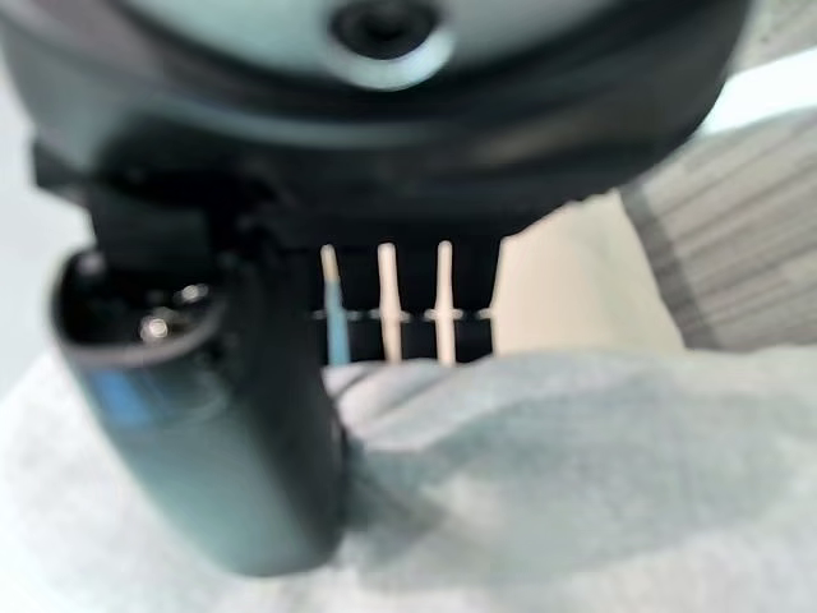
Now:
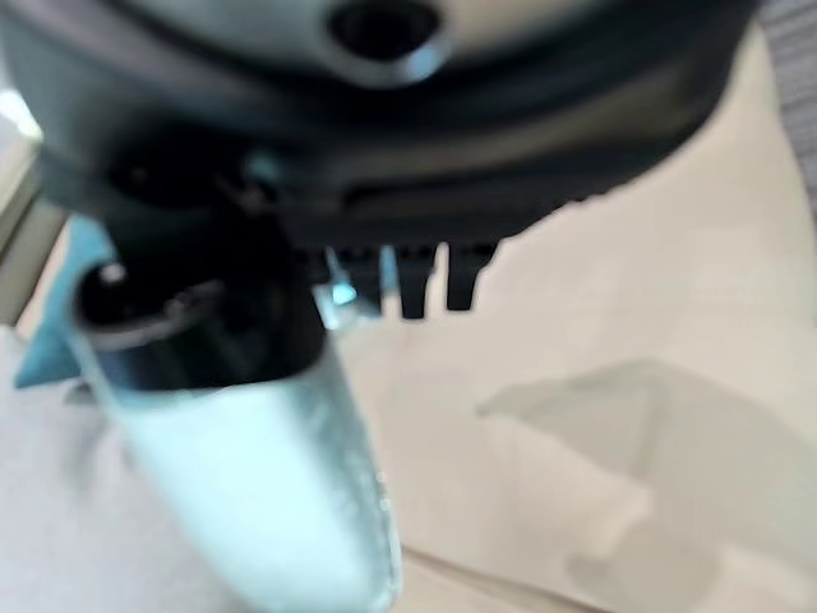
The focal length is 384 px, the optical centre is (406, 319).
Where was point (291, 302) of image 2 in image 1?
on the gripper
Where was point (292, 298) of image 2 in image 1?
on the gripper
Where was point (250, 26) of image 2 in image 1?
on the gripper
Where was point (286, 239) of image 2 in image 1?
on the gripper
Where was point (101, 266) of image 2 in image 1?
on the gripper
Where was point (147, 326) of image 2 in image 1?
on the gripper
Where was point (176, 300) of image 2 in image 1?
on the gripper
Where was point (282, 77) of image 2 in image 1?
on the gripper
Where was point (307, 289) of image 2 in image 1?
on the gripper
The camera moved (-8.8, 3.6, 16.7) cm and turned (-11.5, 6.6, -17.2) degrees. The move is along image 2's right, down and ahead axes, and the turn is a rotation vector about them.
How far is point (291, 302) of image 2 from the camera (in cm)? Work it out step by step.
Match in image 1: it moves with the camera, so can't triangulate
Estimated depth ≈ 7.0 cm
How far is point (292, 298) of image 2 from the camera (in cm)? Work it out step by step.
Match in image 1: it moves with the camera, so can't triangulate
Estimated depth ≈ 7.0 cm
